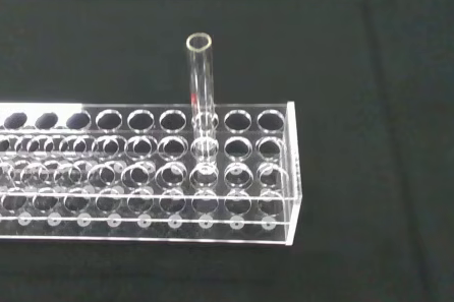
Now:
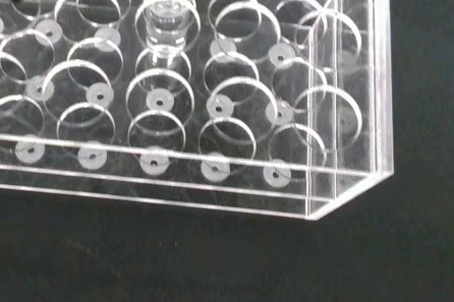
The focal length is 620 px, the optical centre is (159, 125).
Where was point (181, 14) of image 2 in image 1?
[212, 148]
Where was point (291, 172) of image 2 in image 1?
[276, 224]
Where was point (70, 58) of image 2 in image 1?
[159, 176]
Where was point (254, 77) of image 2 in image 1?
[252, 177]
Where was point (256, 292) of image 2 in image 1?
[263, 279]
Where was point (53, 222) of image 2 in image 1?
[158, 254]
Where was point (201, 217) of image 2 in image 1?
[232, 246]
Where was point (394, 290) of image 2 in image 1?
[335, 273]
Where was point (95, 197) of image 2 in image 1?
[178, 241]
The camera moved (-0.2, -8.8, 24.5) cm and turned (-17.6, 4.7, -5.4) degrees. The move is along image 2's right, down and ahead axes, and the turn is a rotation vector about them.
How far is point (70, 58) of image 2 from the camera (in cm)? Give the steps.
Match in image 1: (159, 176)
Lens distortion: small
Without the rotation = (159, 176) rotated by (17.6, -4.7, 5.4) degrees = (111, -20)
Shift in y = -20 - 58 = -78 px
Pixels from centre = -20 - 125 = -145 px
Depth = (focal length * move down - pixels from centre * move ahead) / shift = (620 * (-8.8) - (-145) * 24.5) / (-78) = (-5456 - (-3552.5)) / (-78) = -1903.5 / (-78) = 24.4 cm
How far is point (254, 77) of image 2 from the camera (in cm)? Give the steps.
Match in image 1: (252, 177)
Lens distortion: small
Without the rotation = (252, 177) rotated by (17.6, -4.7, 5.4) degrees = (205, -9)
Shift in y = -9 - 77 = -86 px
Pixels from centre = -9 - 125 = -134 px
Depth = (focal length * move down - pixels from centre * move ahead) / shift = (620 * (-8.8) - (-134) * 24.5) / (-86) = (-5456 - (-3283)) / (-86) = -2173 / (-86) = 25.3 cm
